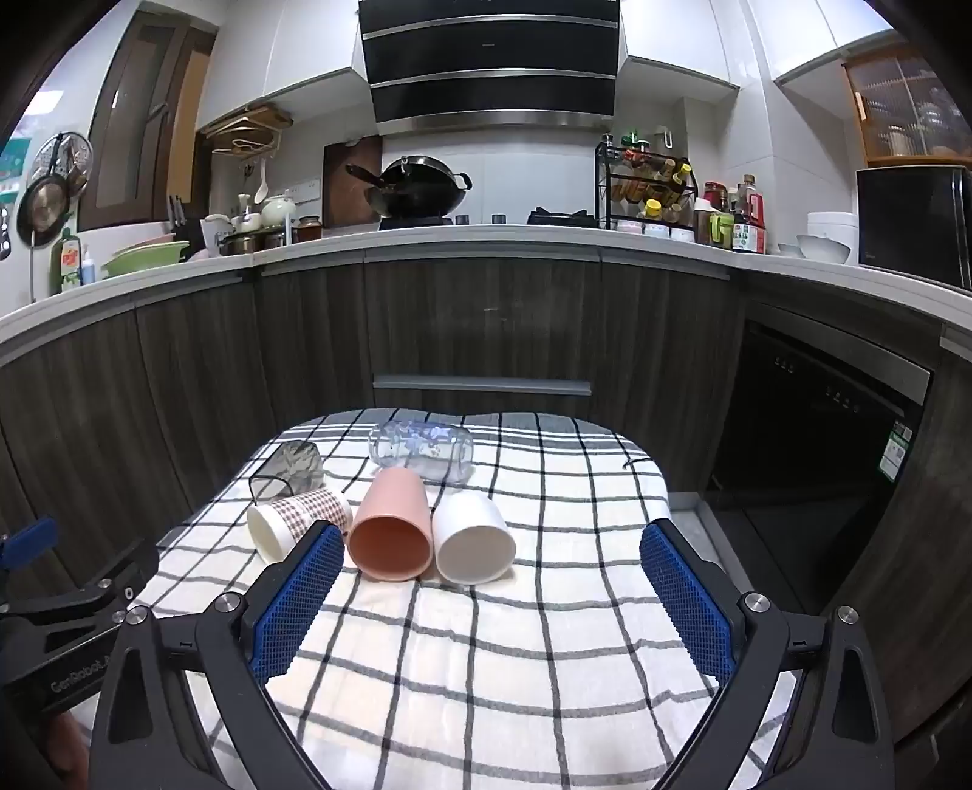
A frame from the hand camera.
Query: A person facing toward the camera: which side of the patterned paper cup located at (x=278, y=522) is the white cup located at (x=474, y=541) on for them, left or right?
Result: left
Query: If one sentence says the patterned paper cup located at (x=278, y=522) is not left of centre and another says the patterned paper cup located at (x=278, y=522) is not right of centre, which sentence is correct, the second or the first?
Result: the second
